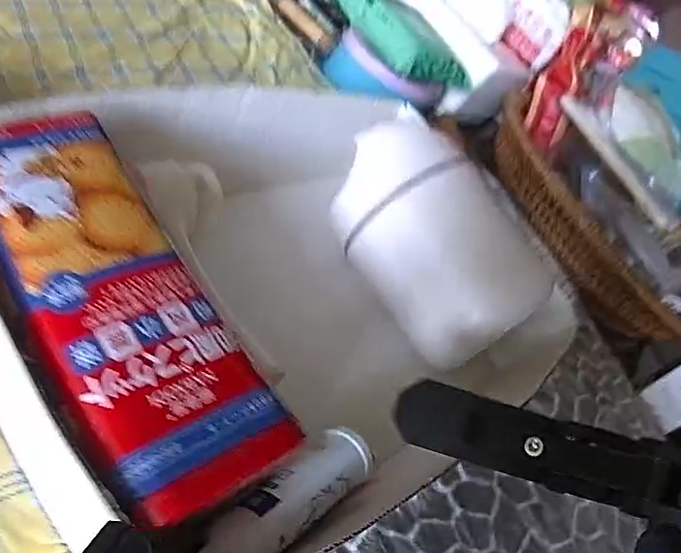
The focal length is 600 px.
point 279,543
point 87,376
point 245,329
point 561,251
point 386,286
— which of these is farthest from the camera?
point 561,251

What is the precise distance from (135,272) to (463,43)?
0.492m

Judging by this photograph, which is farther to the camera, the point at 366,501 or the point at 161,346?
the point at 366,501

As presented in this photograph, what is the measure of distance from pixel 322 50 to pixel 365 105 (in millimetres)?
201

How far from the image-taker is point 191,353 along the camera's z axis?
0.181 m

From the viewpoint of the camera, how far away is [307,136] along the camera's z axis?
0.368 metres

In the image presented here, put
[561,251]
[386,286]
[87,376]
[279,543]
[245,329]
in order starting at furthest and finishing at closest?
[561,251]
[386,286]
[245,329]
[279,543]
[87,376]

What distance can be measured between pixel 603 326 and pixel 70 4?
555 mm

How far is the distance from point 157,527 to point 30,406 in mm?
51

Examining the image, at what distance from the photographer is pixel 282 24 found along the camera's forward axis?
55.0 cm

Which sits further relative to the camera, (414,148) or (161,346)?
(414,148)

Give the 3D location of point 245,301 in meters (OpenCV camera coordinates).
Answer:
(-0.050, 0.013, 0.311)

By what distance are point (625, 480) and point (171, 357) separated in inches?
5.21

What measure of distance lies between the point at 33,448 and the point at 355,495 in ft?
0.423

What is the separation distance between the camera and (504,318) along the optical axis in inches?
12.05

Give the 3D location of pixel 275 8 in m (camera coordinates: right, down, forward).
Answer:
(-0.069, -0.274, 0.564)

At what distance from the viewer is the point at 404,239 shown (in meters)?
0.318

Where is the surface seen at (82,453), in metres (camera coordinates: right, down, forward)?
(-0.073, 0.047, 0.151)

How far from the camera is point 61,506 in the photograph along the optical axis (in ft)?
0.553

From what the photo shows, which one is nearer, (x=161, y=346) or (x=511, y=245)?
(x=161, y=346)

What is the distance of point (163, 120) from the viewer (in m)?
0.278

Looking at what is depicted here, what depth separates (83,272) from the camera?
0.177 metres

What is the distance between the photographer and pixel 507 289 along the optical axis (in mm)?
308
